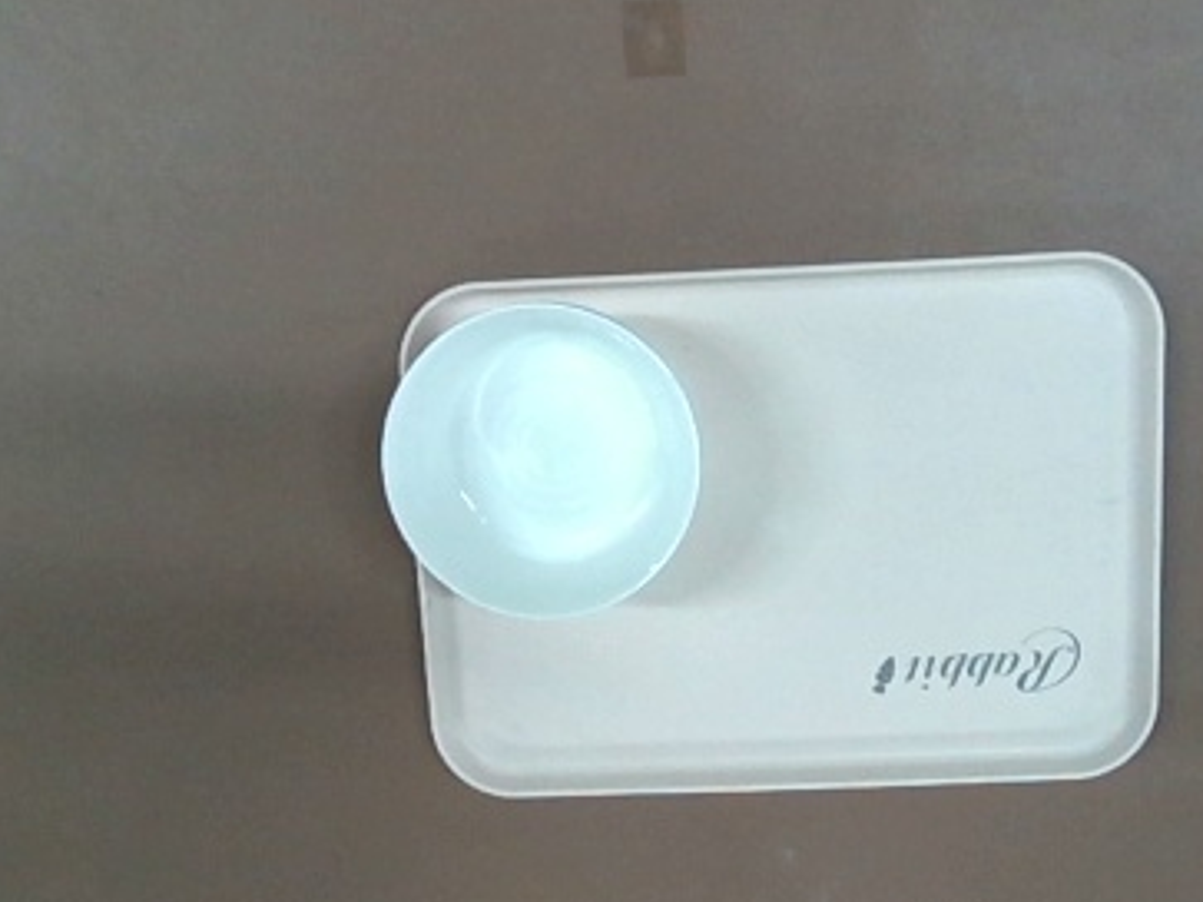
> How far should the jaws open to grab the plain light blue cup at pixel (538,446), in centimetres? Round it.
12 centimetres
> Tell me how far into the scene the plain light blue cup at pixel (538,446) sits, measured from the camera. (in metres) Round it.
0.52 metres
